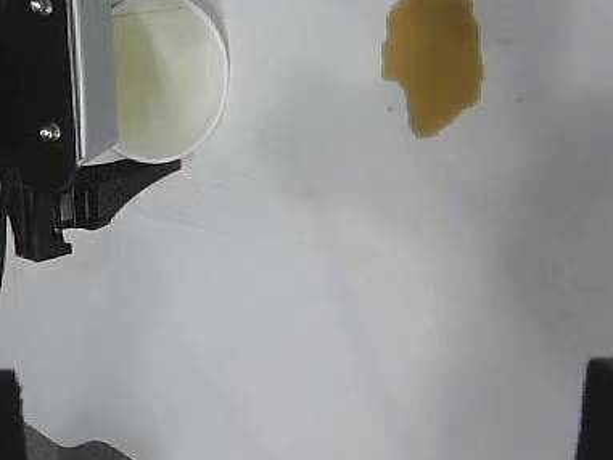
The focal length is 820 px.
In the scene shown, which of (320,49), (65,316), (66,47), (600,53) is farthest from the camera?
(65,316)

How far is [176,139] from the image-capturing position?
0.404 m

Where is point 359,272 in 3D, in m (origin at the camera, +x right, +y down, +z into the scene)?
(0.025, 0.020, 0.387)

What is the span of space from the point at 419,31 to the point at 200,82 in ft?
0.378

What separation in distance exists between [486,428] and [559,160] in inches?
4.55

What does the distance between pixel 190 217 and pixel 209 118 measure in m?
0.062

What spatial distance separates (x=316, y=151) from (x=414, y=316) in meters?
0.093

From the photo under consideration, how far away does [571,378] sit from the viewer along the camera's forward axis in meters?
0.326

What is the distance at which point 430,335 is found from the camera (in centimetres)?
36.4

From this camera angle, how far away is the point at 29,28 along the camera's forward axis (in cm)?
27.6

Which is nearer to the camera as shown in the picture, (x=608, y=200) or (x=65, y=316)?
(x=608, y=200)

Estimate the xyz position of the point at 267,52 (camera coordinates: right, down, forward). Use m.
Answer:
(-0.020, -0.091, 0.417)

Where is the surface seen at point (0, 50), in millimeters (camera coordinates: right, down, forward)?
(-107, -63, 287)

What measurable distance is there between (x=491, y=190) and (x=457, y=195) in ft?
0.051

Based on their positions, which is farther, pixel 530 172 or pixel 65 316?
pixel 65 316

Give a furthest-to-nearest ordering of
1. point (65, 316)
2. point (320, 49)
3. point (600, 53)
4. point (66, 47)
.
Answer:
point (65, 316), point (320, 49), point (600, 53), point (66, 47)

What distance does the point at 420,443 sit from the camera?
0.370 m

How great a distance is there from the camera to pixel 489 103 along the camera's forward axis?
0.342 m

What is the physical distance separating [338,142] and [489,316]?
4.27 inches

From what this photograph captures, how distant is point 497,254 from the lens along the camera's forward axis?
0.343 meters

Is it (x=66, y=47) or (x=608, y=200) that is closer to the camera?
(x=66, y=47)

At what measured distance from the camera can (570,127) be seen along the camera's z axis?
32.2 cm

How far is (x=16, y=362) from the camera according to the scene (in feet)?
1.878
